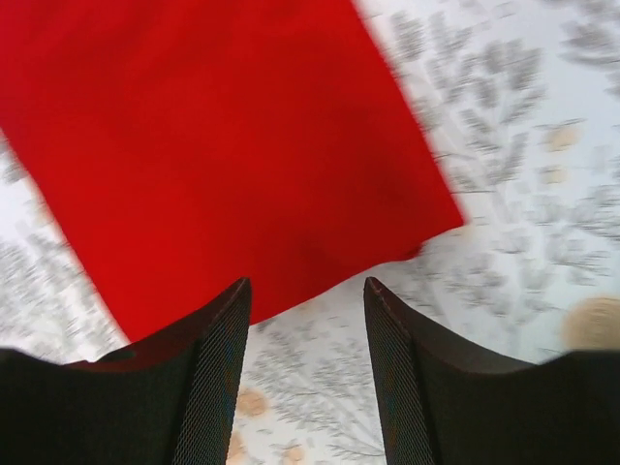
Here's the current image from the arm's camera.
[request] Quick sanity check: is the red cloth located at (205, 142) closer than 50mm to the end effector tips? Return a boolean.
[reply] false
